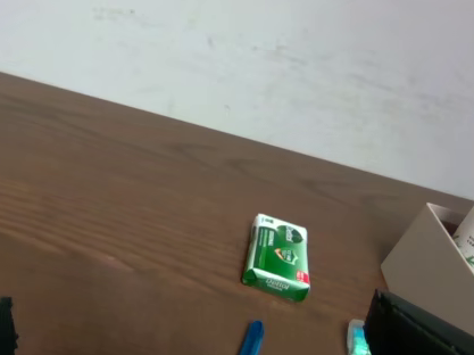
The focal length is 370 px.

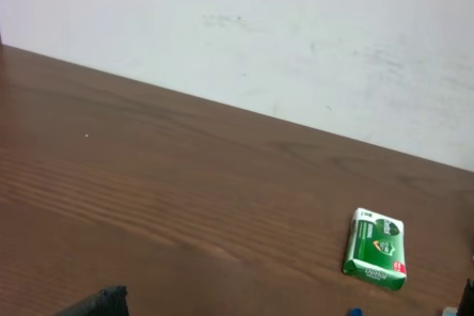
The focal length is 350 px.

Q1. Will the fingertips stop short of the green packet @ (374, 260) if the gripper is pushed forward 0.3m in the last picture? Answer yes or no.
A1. no

